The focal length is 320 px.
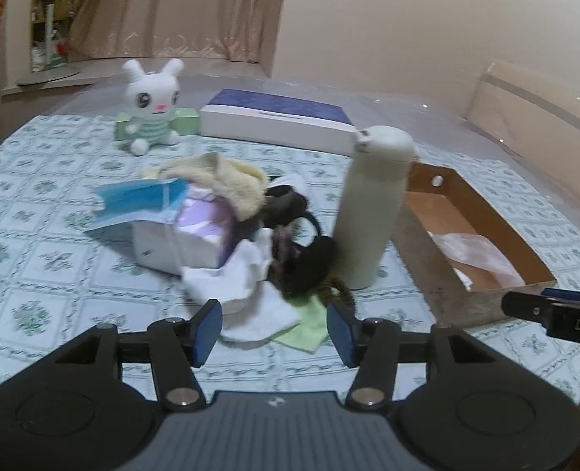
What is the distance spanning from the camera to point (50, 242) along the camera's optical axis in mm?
318

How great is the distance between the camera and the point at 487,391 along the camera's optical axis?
55 mm

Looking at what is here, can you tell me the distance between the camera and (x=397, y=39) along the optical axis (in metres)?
1.305

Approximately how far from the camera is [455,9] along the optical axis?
1212 mm

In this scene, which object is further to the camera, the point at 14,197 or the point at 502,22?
the point at 502,22

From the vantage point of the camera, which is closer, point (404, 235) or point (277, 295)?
point (277, 295)

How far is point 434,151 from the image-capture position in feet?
2.808

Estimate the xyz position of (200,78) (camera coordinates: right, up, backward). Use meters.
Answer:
(-0.355, 0.635, -1.132)

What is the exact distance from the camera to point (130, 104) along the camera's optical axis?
1.595ft

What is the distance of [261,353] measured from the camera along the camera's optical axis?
27.3 cm

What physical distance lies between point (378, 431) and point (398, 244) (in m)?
0.409

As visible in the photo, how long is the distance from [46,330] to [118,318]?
0.263ft

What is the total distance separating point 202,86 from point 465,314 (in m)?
1.082

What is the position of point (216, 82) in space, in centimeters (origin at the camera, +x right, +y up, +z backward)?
(-28.0, 59.4, -110.2)

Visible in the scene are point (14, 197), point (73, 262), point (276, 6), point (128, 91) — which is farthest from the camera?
point (276, 6)

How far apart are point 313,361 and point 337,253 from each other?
0.414ft

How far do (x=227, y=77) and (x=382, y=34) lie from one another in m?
0.801

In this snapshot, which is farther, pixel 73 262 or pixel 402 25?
pixel 402 25

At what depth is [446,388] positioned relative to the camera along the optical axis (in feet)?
0.194

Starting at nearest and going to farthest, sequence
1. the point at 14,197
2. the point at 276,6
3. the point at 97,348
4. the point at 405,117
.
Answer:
the point at 97,348, the point at 14,197, the point at 405,117, the point at 276,6

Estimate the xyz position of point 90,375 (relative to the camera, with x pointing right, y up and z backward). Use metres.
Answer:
(-0.047, -0.034, -0.059)

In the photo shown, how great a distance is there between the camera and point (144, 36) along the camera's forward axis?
1.632 metres

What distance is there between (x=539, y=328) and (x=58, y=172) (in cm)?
81.8
